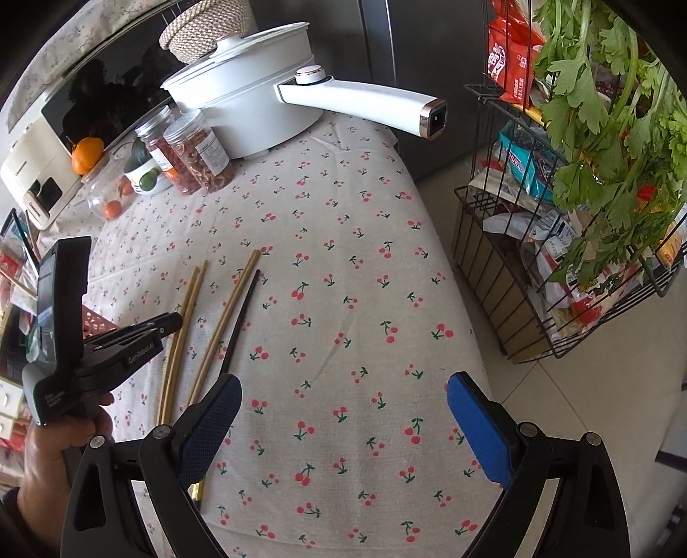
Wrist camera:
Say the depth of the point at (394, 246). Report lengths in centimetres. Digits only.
23.3
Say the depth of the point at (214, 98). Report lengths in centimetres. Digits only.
22.5
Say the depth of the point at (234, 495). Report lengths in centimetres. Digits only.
15.9
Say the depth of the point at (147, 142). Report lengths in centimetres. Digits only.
23.7
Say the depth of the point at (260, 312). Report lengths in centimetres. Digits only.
23.1
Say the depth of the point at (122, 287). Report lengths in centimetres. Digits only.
28.5
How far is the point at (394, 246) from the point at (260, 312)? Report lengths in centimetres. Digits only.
13.5
